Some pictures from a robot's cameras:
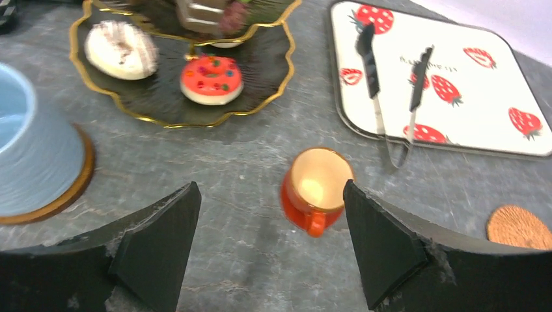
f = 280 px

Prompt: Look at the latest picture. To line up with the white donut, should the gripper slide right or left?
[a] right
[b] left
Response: b

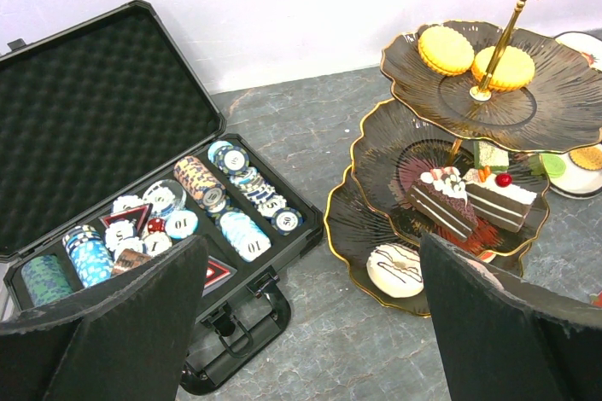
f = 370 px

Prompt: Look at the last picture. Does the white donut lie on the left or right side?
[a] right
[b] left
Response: a

